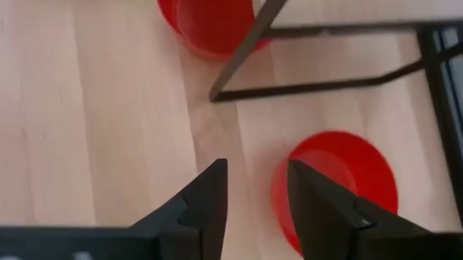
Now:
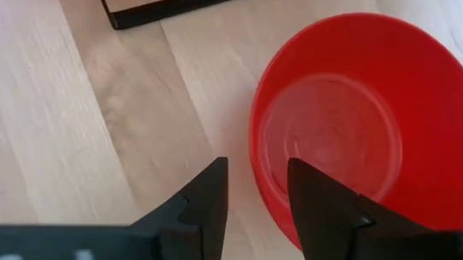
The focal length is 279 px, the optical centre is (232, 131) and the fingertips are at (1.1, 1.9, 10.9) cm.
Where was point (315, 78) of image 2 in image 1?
[318, 151]
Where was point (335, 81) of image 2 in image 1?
[327, 159]
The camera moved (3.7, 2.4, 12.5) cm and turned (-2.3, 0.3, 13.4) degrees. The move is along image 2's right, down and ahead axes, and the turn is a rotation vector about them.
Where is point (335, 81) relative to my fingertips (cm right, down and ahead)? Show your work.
In image 1: (327, 159)
Lens distortion: small
With the camera's turn undone = (327, 159) rotated by (2.3, -0.3, -13.4) degrees = (328, 125)
Parallax in y = 125 - 81 = 44 px
Pixels from centre = 125 - 131 = -6 px
Depth = (focal length * move down - pixels from centre * move ahead) / parallax = (279 * 2.4 - (-6) * 12.5) / 44 = (669.6 - (-75)) / 44 = 744.6 / 44 = 16.9 cm
Right of the camera = (x - centre x) * depth / focal length = (335 - 232) * 16.9 / 279 = 6.2 cm
Down from the camera = (y - centre y) * depth / focal length = (81 - 131) * 16.9 / 279 = -3.0 cm
From the fingertips = (right, down, depth) - fingertips = (6.2, -3.0, 16.9) - (1.1, 1.9, 10.9) = (5.1, -4.9, 6.0) cm
Between the fingers? no
